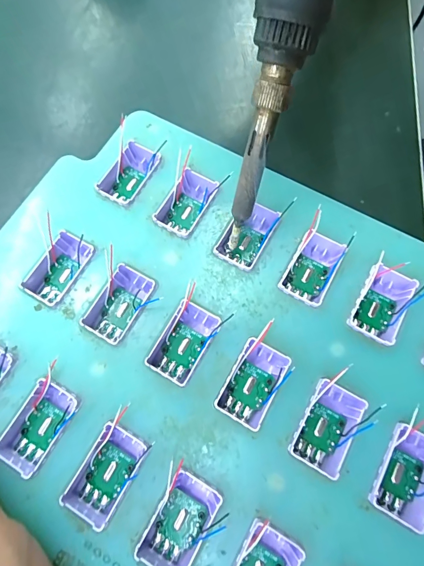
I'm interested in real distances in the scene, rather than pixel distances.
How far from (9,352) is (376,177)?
0.207 m

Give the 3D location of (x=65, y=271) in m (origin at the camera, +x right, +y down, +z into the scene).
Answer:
(-0.068, -0.005, 0.153)

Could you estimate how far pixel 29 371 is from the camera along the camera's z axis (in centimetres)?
13.3

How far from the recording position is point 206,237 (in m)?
0.149

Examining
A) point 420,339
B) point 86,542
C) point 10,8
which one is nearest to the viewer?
point 86,542

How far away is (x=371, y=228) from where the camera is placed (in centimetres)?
15.0

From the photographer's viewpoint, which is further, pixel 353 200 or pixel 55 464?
pixel 353 200

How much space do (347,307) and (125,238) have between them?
0.333 feet

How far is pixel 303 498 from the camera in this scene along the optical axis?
0.119 m

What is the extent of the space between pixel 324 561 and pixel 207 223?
0.438 ft

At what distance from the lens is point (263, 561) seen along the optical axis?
0.119 metres

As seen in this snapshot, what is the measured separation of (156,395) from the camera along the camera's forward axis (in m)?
0.129

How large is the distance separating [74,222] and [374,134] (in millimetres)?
181

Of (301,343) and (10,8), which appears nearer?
(301,343)

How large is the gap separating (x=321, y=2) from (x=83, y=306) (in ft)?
0.430

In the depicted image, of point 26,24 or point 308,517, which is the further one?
point 26,24

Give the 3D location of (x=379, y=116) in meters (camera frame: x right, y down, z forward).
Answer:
(0.103, -0.102, 0.204)

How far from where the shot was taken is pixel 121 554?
11.4 centimetres

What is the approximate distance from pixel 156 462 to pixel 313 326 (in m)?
0.080

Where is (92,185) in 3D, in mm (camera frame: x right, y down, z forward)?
(-57, -46, 157)

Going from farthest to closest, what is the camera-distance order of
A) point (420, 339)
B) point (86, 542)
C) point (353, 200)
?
point (353, 200) > point (420, 339) > point (86, 542)

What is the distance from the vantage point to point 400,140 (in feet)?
0.652

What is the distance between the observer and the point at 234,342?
134 mm
